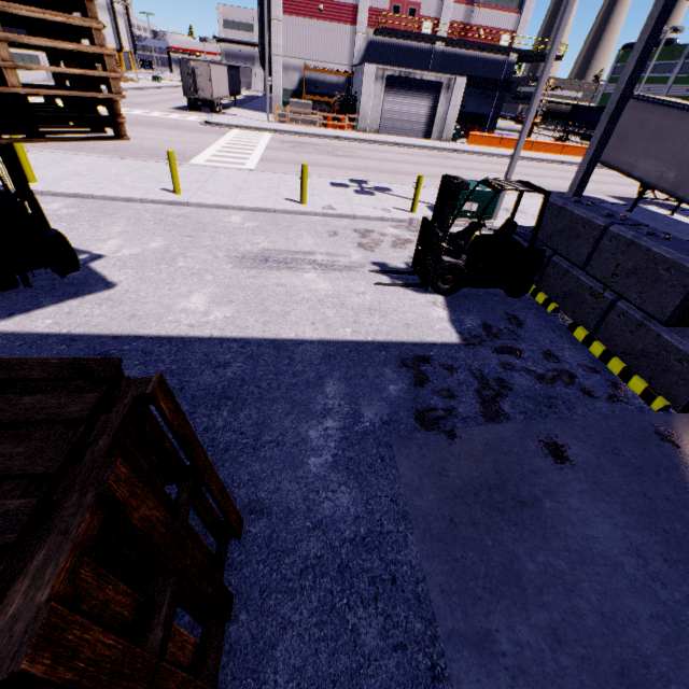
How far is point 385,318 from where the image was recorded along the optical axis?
6.45 metres

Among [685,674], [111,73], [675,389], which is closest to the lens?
[685,674]

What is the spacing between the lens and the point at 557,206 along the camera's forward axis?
25.0 feet

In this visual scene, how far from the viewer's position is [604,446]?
4.00m

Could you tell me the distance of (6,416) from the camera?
1.67m

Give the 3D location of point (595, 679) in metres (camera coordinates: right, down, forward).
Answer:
(1.82, 2.42, 2.49)

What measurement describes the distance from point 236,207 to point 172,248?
10.8 ft

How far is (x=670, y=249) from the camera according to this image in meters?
5.39

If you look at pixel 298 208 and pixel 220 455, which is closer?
pixel 220 455

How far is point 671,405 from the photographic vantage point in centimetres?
524

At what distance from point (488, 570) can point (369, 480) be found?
4.33 ft

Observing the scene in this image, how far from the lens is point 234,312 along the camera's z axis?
19.9 feet

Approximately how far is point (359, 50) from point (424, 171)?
23629mm

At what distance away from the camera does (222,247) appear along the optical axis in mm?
8250

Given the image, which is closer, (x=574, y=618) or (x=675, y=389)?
(x=574, y=618)

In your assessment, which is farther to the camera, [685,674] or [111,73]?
[111,73]

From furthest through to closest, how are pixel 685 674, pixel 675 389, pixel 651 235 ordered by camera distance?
pixel 651 235 > pixel 675 389 > pixel 685 674

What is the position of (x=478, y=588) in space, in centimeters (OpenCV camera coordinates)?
(115, 210, 296)

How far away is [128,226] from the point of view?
8.65 metres

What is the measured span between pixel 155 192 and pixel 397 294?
8586 millimetres

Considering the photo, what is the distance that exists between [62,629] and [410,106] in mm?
37814

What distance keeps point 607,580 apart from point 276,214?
1067 cm

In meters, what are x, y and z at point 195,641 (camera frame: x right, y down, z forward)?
(-1.06, 2.12, 2.46)
